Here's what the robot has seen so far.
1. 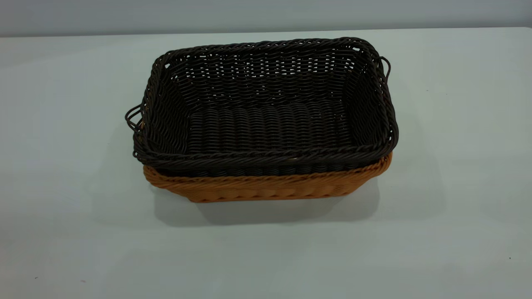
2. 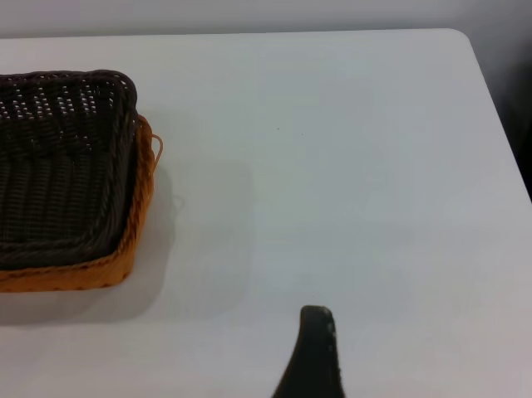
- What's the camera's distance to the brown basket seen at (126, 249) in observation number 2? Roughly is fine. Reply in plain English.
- From the look of it, the brown basket seen at (126, 249) in observation number 2 is 46 cm from the camera.
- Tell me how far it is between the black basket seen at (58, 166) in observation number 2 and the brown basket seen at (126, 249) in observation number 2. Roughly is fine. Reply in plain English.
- Straight-line distance, the black basket seen at (58, 166) in observation number 2 to the brown basket seen at (126, 249) in observation number 2: 17 cm.
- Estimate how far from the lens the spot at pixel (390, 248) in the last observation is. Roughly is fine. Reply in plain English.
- In camera coordinates, the spot at pixel (390, 248) in the last observation has a depth of 53 cm.
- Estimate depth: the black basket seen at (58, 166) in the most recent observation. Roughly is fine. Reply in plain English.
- The black basket seen at (58, 166) in the most recent observation lies at roughly 57 cm from the camera.
